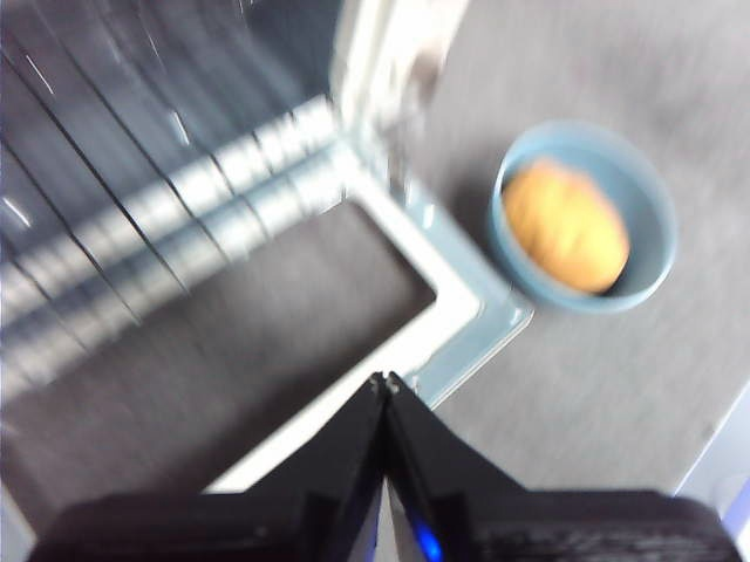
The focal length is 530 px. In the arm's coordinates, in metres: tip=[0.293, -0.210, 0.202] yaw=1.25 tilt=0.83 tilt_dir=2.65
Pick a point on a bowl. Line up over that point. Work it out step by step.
Bowl: pixel (652, 199)
Going straight down, the gripper lands at: (323, 488)
Gap right in the picture: about 0.204 m
Gap up in the picture: about 0.175 m
Picture right, in the arm's axes = (cos(yaw), sin(yaw)) = (cos(1.25), sin(1.25)) = (0.315, 0.949)
Picture up, in the arm's axes = (-sin(yaw), cos(yaw)) = (-0.949, 0.315)
Move = gap right * picture right + gap up * picture up = 0.204 * (0.315, 0.949) + 0.175 * (-0.949, 0.315) = (-0.102, 0.249) m
New position = tip + move = (0.293, -0.210) + (-0.102, 0.249) = (0.191, 0.039) m
Length of the move = sqrt((-0.102)^2 + 0.249^2) = 0.269 m
Lined up before moving (within 0.02 m)? 0.269 >= 0.02, so no
